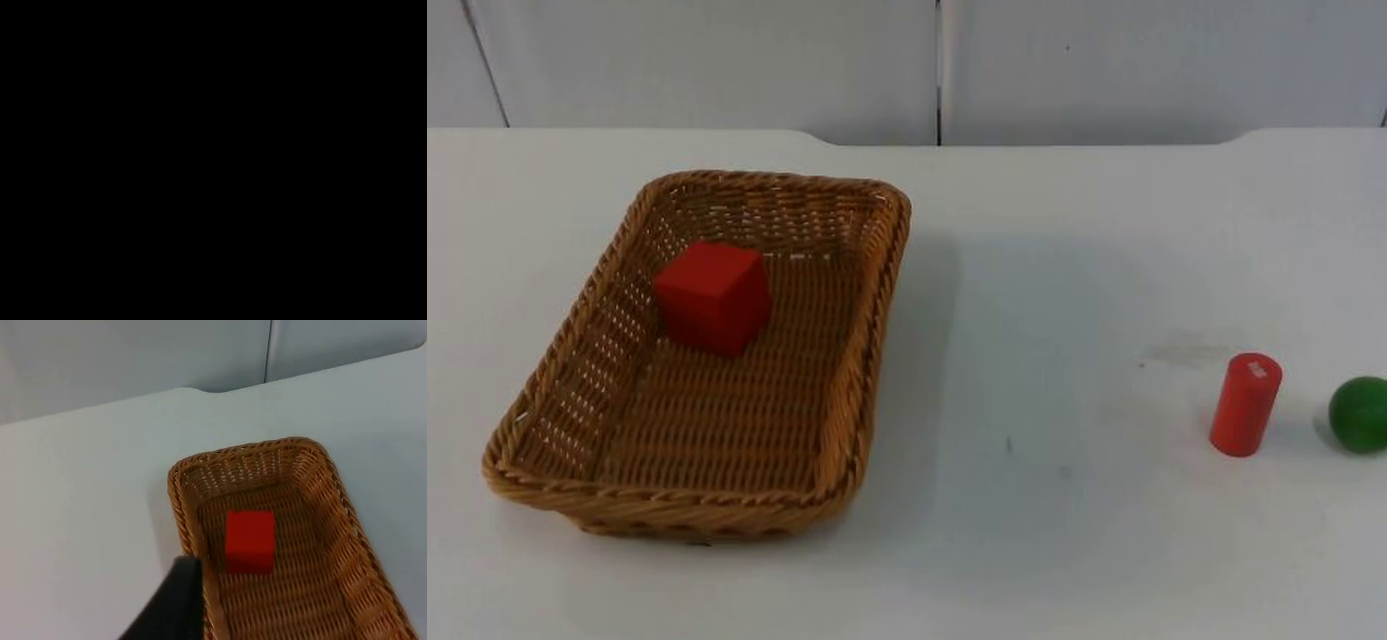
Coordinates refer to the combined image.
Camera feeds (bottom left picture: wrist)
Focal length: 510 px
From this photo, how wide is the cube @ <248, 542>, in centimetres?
Maybe 5.0 cm.

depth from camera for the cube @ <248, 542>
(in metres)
Around 0.510 m.

